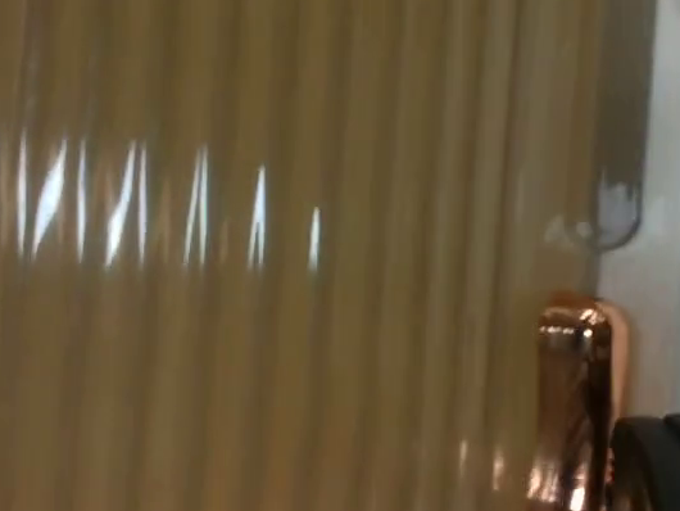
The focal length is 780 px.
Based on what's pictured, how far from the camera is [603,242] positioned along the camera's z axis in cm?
15.6

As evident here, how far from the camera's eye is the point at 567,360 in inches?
5.88

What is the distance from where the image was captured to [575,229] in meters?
0.155

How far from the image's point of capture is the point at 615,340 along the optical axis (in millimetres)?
148

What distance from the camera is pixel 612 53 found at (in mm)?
157

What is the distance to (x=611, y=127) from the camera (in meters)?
0.156

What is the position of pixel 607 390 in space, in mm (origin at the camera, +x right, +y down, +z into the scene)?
(50, 25, 148)

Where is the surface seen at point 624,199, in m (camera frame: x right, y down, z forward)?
(0.056, -0.011, 0.156)

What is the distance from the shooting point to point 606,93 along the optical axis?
0.157 meters

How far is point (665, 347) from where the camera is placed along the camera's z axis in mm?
156

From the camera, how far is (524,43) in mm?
155
